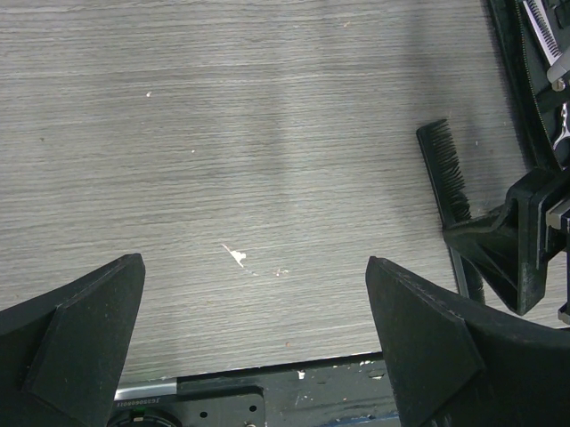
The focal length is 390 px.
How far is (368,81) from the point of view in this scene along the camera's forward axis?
10.56 inches

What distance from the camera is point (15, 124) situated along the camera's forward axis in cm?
23.2

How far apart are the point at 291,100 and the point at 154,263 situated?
151 mm

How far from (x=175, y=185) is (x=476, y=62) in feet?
0.754

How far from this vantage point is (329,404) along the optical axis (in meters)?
0.337

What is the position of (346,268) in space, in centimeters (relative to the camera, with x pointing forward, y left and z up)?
(30.4, -4.7, -4.3)

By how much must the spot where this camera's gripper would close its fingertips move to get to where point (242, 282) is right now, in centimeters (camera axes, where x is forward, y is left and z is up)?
(14.2, 2.0, -3.4)

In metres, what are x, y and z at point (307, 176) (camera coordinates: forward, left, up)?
(0.278, -0.016, 0.026)

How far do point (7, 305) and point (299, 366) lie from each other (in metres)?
0.228

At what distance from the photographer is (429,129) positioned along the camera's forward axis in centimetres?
28.5

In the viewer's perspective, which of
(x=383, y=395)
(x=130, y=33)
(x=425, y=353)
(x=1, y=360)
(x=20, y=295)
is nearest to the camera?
(x=1, y=360)

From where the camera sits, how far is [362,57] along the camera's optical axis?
0.263m

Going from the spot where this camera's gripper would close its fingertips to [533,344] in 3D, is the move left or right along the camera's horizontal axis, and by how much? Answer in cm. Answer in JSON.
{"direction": "right", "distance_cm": 5.2}

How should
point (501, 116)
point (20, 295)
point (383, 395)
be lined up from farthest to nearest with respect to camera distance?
point (383, 395) > point (501, 116) > point (20, 295)

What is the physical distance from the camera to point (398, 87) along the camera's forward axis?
27.4cm

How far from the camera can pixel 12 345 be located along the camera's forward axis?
0.067 metres

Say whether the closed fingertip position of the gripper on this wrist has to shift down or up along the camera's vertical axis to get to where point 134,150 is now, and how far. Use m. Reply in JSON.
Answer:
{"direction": "up", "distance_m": 0.061}

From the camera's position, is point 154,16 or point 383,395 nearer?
point 154,16

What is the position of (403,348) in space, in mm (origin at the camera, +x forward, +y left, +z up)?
(114, -34, -39)

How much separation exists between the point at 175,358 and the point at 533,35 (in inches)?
13.78

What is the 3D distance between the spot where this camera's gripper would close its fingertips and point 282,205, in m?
0.135

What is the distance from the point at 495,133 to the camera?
0.297 meters

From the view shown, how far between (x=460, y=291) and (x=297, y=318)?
137 millimetres

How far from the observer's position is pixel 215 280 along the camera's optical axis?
0.287 meters

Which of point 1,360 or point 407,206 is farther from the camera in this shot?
point 407,206

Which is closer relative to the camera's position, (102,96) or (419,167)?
(102,96)

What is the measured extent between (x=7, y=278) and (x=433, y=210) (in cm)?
31.7
